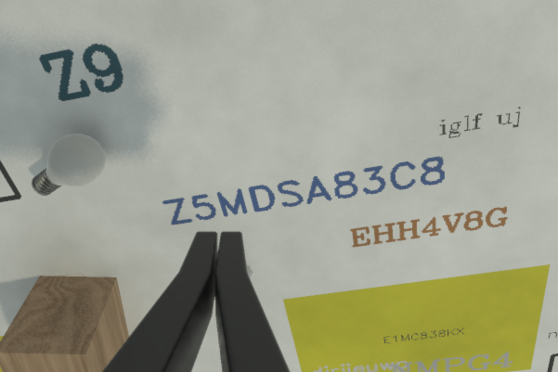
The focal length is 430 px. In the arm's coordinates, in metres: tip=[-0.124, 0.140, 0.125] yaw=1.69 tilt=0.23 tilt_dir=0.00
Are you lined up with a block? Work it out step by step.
Block: at (64, 329)
Spot straight below the gripper: (236, 121)
Offset right in the image ≈ -0.096 m
Offset up in the image ≈ -0.113 m
Image right, in the arm's axes = (cos(yaw), sin(yaw)) = (cos(1.69), sin(1.69)) = (-0.119, 0.993)
Image up, in the arm's axes = (-sin(yaw), cos(yaw)) = (-0.993, -0.119)
Move = offset right × image right + offset up × image up = -0.096 × (-0.119, 0.993) + (-0.113) × (-0.993, -0.119) = (0.124, -0.082) m
Target = tip + move = (-0.124, 0.140) + (0.124, -0.082) = (0.000, 0.058) m
Length of the move = √(0.124² + (-0.082)²) = 0.149 m
Lined up (within 0.02 m)? 0.149 ≥ 0.02, so no
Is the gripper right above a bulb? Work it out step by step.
Bulb: at (71, 164)
Spot straight below the gripper: (236, 121)
Offset right in the image ≈ -0.077 m
Offset up in the image ≈ -0.012 m
Image right, in the arm's axes = (cos(yaw), sin(yaw)) = (cos(1.69), sin(1.69)) = (-0.119, 0.993)
Image up, in the arm's axes = (-sin(yaw), cos(yaw)) = (-0.993, -0.119)
Move = offset right × image right + offset up × image up = -0.077 × (-0.119, 0.993) + (-0.012) × (-0.993, -0.119) = (0.021, -0.075) m
Target = tip + move = (-0.124, 0.140) + (0.021, -0.075) = (-0.103, 0.065) m
Length of the move = √(0.021² + (-0.075)²) = 0.078 m
Lined up (within 0.02 m)? 0.078 ≥ 0.02, so no
